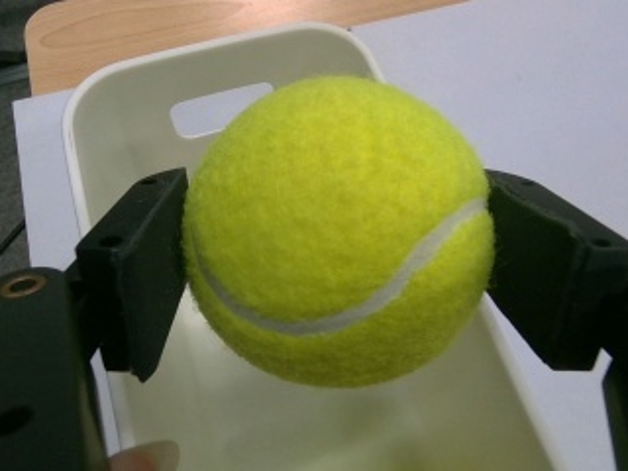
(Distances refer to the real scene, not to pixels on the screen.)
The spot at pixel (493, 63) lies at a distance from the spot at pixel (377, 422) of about 0.22 meters.
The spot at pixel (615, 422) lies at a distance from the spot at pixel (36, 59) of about 0.34 meters.
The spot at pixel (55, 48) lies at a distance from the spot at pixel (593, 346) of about 0.34 meters.
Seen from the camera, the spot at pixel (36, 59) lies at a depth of 0.28 meters.
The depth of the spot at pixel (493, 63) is 0.26 meters.
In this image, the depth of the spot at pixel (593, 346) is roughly 0.08 meters.
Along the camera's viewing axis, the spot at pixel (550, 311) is 0.08 meters out.
